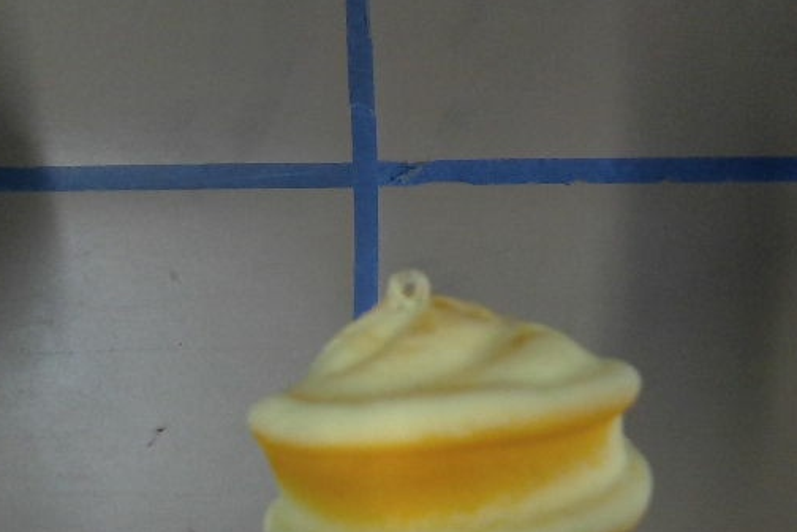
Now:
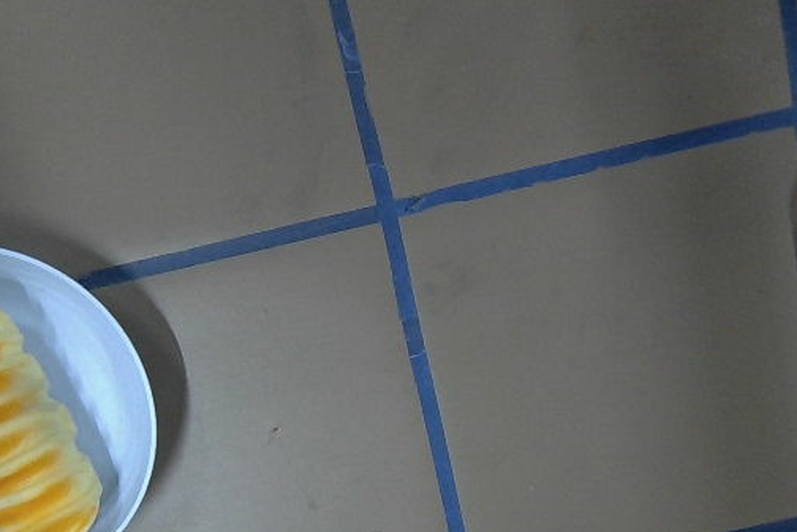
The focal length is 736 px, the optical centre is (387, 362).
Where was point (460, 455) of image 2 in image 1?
hidden
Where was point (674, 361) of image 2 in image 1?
[693, 450]
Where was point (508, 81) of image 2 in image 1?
[570, 29]
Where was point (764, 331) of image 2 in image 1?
out of view
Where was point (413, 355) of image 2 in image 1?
hidden
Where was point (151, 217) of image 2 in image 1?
[33, 110]
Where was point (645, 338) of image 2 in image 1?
[665, 413]
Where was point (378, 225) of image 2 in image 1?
[349, 191]
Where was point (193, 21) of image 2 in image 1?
out of view
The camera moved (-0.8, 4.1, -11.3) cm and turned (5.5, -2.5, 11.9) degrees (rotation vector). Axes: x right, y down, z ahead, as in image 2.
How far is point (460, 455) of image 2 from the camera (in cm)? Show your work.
In image 1: hidden, so can't triangulate
Estimated depth ≈ 44.3 cm
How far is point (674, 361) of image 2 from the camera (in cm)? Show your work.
In image 1: (693, 450)
Lens distortion: small
Without the rotation = (693, 450) rotated by (-5.5, 2.5, -11.9) degrees = (755, 454)
Disparity in y = 454 − 361 = 93 px
Pixels from centre = 454 − 362 = 92 px
Depth = (focal length × move down − pixels from centre × move ahead) / disparity = (736 × 4.1 − 92 × (-11.3)) / 93 = (3017.6 − (-1039.6)) / 93 = 4057.2 / 93 = 43.6 cm
